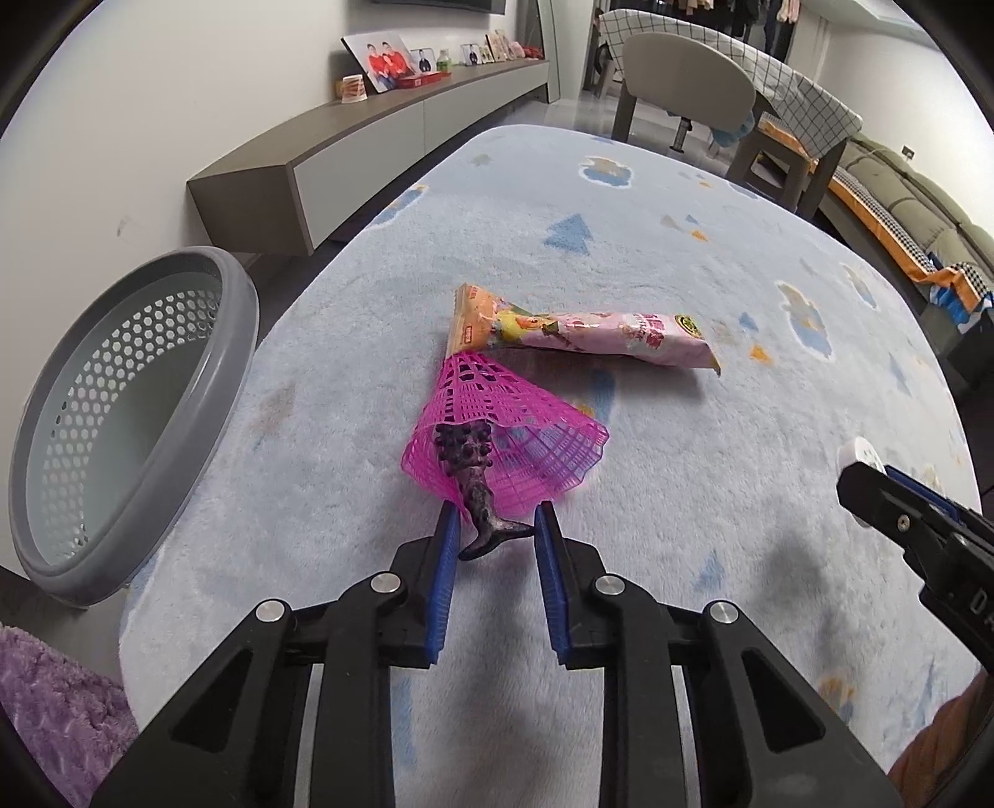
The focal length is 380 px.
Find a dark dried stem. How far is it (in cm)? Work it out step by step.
Location: (473, 473)
Edge pixels: (467, 422), (497, 547)
Apparent size = √((497 - 467)² + (547 - 422)²) = 129 px
True size ≈ 4.2 cm
Depth = focal length × true size / apparent size = 380 × 4.2 / 129 = 12.4 cm
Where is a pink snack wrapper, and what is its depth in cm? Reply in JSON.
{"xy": [597, 333], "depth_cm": 15.2}
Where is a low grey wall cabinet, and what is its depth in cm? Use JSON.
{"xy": [373, 143], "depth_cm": 65.4}
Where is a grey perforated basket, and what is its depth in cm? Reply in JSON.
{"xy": [237, 348], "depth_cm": 15.5}
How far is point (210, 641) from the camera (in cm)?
9.7
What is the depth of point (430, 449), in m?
0.132
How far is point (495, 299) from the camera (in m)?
0.164
